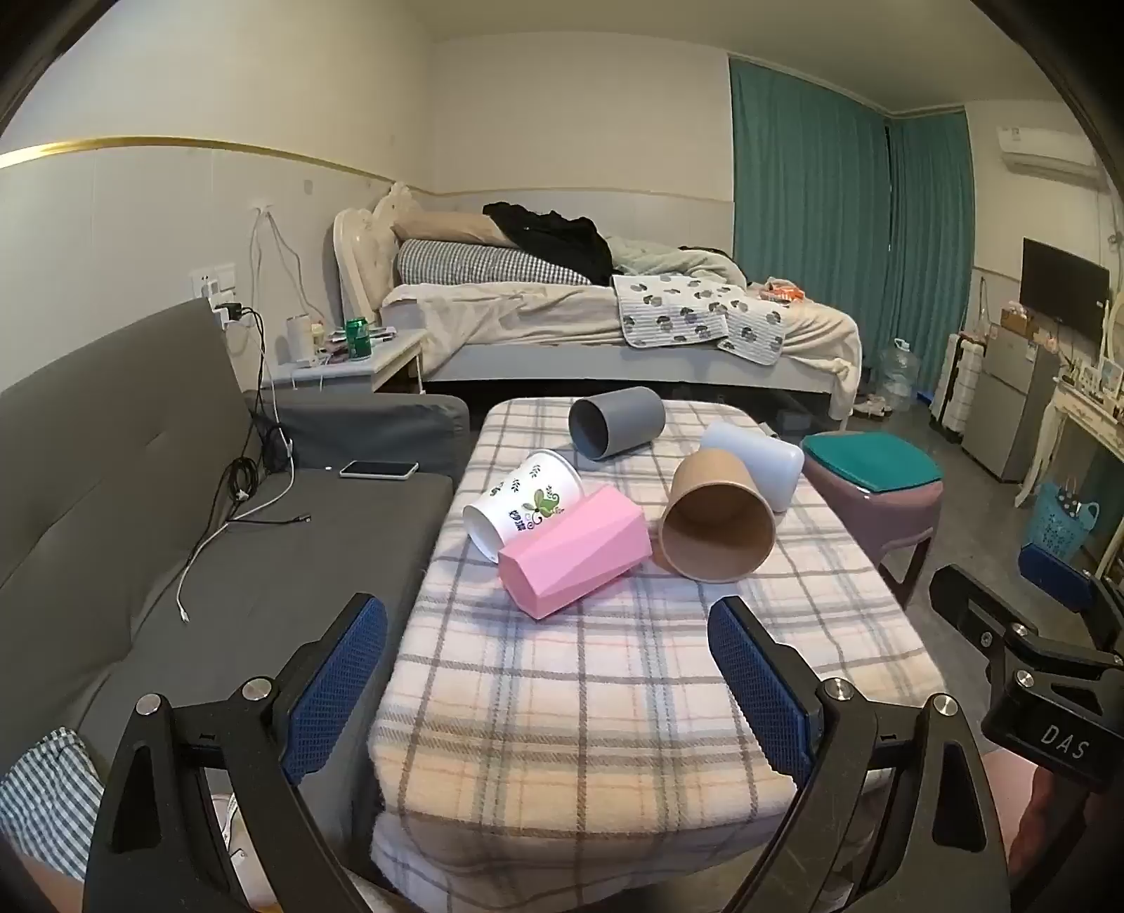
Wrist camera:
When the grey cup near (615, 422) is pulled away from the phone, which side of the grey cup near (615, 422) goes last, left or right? Left
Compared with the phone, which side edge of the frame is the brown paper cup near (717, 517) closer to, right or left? Right
